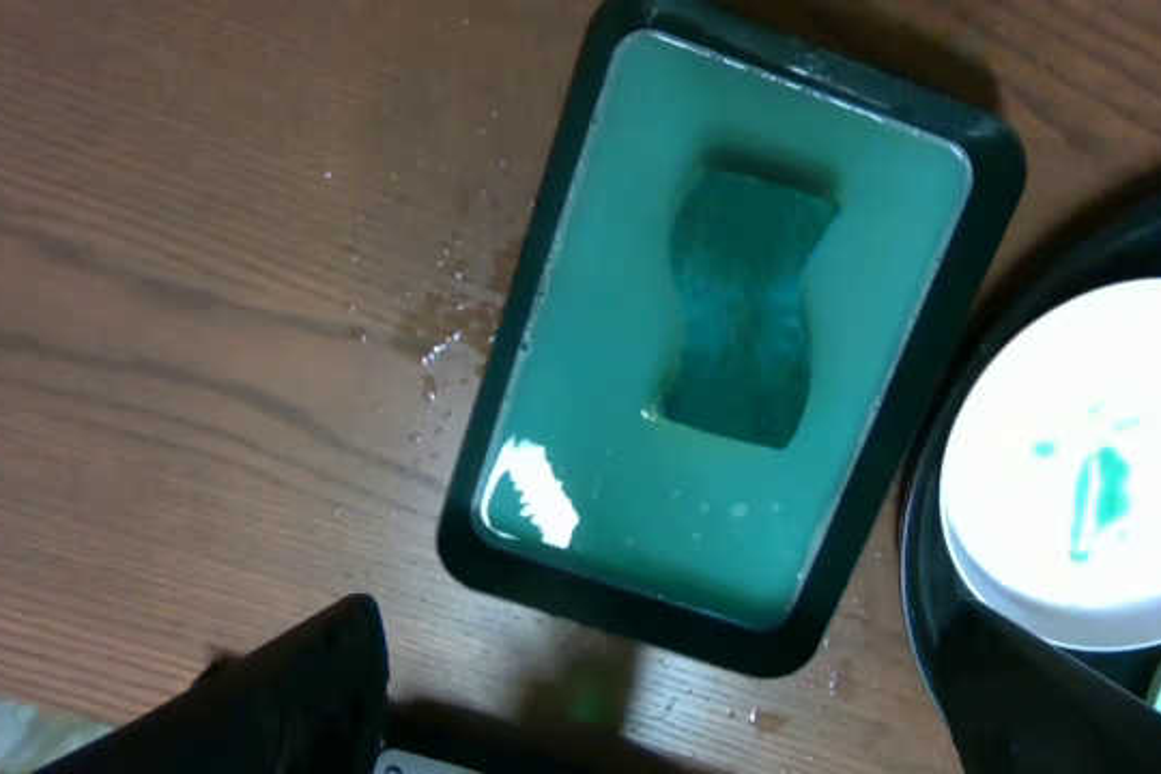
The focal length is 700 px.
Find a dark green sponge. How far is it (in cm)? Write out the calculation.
Location: (751, 224)
Opposite edges: (719, 434), (761, 179)
Size in the image = √((761 - 719)² + (434 - 179)²) = 258 px
True size ≈ 11.4 cm
Distance from the camera = focal length × true size / size in the image = 700 × 11.4 / 258 = 30.9 cm
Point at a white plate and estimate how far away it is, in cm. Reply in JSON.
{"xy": [1147, 411], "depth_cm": 33.8}
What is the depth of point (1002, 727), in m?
0.080
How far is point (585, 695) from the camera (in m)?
0.382
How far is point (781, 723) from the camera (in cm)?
38.5
